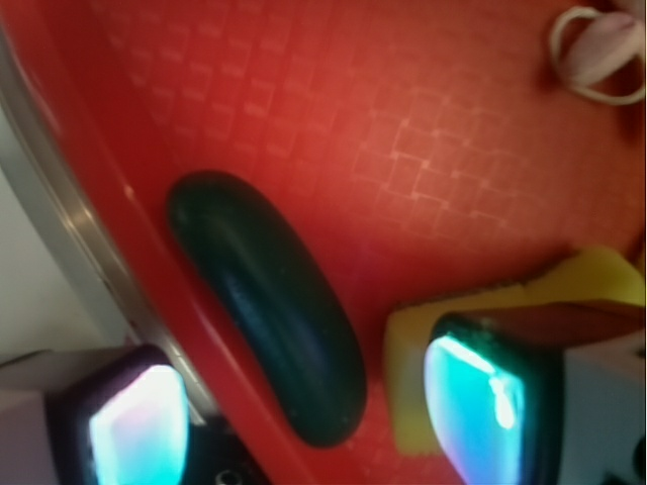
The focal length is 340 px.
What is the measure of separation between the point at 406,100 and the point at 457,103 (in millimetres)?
13

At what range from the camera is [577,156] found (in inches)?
3.18

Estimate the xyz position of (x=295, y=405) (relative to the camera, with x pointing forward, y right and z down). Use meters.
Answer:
(0.077, -0.003, 0.037)

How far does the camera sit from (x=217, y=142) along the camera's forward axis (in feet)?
0.272

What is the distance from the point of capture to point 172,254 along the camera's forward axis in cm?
7.6

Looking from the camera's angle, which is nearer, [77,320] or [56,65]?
[56,65]

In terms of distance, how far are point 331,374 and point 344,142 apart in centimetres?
5.5

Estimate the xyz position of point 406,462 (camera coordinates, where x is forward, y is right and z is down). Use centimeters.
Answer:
(9.7, 3.0, 6.5)

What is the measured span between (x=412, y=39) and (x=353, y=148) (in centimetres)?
3.0

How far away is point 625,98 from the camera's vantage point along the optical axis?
0.075 m

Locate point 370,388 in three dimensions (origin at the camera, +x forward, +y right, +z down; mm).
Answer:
(94, 18, 40)

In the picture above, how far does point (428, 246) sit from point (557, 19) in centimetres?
6.6

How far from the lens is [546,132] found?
8.0 cm

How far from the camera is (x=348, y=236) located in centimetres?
8.6

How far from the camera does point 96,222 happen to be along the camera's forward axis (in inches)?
3.04

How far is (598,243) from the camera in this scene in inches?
3.32

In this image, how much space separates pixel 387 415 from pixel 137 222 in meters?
0.084

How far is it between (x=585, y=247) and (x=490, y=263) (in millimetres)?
27

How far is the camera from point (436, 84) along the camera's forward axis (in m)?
0.079
